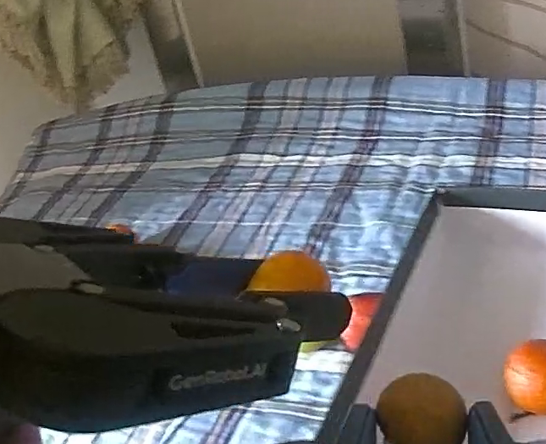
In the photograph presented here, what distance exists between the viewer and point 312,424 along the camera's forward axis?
0.30 meters

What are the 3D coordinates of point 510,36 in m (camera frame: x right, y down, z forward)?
(0.262, -0.216, 0.660)

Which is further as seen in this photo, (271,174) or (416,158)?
(271,174)

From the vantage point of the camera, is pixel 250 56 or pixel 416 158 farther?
pixel 250 56

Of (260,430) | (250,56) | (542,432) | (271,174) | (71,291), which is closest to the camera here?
(71,291)

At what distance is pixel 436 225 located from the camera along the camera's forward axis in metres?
0.38

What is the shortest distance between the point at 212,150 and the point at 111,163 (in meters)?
0.13

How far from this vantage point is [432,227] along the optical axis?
372 millimetres

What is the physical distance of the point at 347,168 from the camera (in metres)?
0.52

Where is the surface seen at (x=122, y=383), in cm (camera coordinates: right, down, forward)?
(-3.5, 3.5, 13.5)

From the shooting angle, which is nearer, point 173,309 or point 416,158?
point 173,309

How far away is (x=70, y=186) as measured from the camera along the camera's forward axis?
645 millimetres

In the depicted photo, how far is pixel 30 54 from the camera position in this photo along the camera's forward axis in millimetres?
690

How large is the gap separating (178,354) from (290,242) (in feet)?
1.01

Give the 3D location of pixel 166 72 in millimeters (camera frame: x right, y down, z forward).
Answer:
(-147, -198, 819)

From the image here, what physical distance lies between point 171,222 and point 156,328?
1.230 ft

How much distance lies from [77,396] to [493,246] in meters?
0.30

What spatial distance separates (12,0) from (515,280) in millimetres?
604

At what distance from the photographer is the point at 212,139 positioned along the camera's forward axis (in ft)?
2.03

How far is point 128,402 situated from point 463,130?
0.45 meters

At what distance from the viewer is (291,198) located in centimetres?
50.2

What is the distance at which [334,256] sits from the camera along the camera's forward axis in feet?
1.39

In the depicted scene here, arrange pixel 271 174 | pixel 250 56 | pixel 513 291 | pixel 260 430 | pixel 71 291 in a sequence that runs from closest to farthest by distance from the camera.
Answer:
pixel 71 291
pixel 260 430
pixel 513 291
pixel 271 174
pixel 250 56
